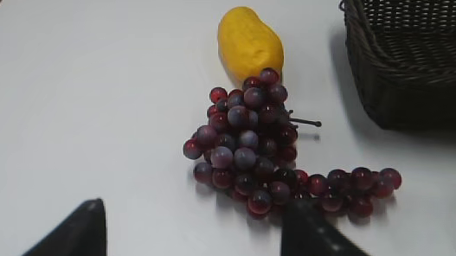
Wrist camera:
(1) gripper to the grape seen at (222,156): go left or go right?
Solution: right
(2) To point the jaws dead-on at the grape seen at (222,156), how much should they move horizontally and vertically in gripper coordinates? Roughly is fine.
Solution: 0.03 m right, 0.07 m down
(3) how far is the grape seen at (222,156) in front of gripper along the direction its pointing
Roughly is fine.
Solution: 0.20 m
